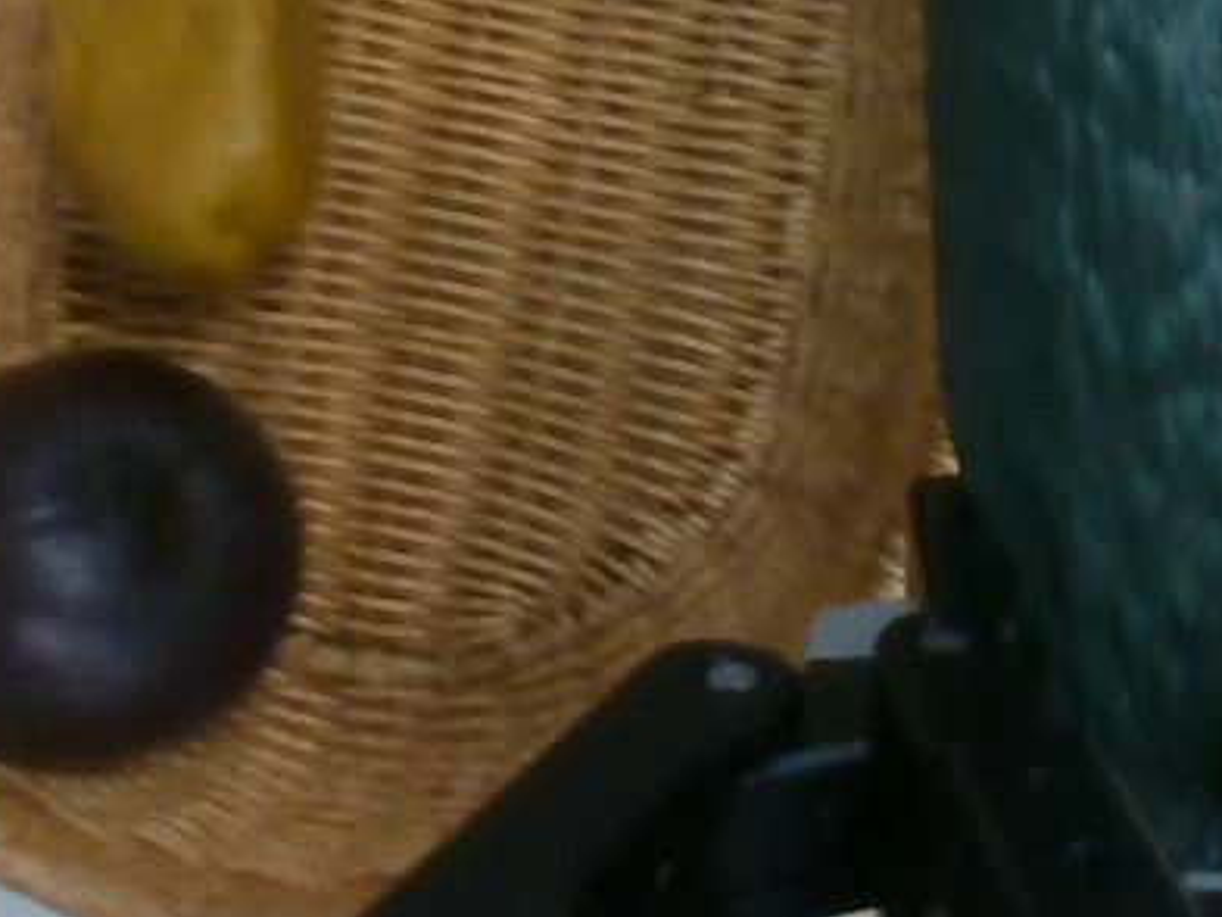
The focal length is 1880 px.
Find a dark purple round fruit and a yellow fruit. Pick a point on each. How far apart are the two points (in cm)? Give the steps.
Dark purple round fruit: at (85, 556), depth ≈ 35.6 cm
Yellow fruit: at (185, 54), depth ≈ 38.2 cm
Gap across the image ≈ 9.7 cm
Depth gap = 38.2 − 35.6 = 2.6 cm
Total distance = √(gap across the image² + depth gap²) = √(9.7² + 2.6²) = 10.0 cm
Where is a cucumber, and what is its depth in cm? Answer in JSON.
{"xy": [1105, 116], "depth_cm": 14.3}
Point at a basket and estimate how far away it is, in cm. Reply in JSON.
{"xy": [615, 210], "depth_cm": 42.4}
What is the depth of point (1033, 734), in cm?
11.9
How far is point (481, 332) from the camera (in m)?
0.421
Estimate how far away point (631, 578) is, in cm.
40.9
